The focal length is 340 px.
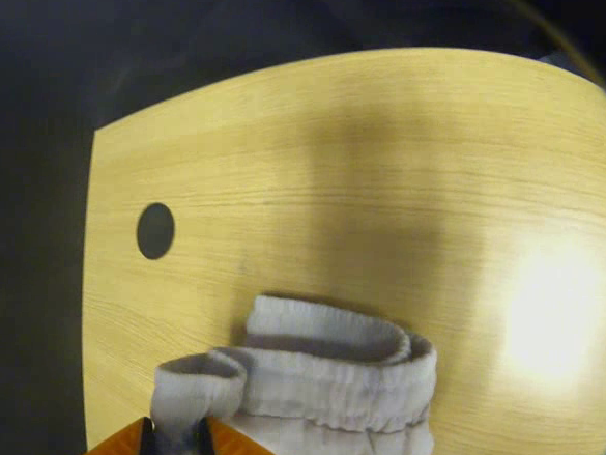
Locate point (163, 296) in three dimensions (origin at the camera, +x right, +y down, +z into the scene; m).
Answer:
(-0.132, 0.075, 0.288)

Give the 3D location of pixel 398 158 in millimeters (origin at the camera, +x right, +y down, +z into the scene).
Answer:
(67, -52, 212)

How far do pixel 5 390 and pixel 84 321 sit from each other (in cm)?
15.9

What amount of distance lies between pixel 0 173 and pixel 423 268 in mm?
408

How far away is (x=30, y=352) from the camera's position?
0.918 ft

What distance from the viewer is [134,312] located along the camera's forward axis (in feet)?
1.003

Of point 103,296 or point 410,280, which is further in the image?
point 103,296

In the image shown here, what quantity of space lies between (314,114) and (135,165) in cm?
21.5

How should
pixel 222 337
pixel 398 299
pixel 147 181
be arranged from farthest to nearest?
pixel 147 181 > pixel 222 337 > pixel 398 299

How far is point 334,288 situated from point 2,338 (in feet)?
1.220

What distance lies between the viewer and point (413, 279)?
0.647ft

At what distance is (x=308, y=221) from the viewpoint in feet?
0.768

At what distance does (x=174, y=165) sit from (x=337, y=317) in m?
0.221

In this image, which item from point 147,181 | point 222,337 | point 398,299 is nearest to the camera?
point 398,299

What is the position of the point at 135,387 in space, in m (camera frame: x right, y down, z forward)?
(-0.176, 0.202, 0.292)

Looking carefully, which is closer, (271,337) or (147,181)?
(271,337)

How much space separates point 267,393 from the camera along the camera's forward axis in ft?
0.523

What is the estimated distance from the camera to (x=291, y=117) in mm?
251

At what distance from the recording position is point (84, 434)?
0.346 metres

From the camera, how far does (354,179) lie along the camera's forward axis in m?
0.224

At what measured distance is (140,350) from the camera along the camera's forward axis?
295 mm

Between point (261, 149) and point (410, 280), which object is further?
point (261, 149)

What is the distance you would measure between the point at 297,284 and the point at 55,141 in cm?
35.0
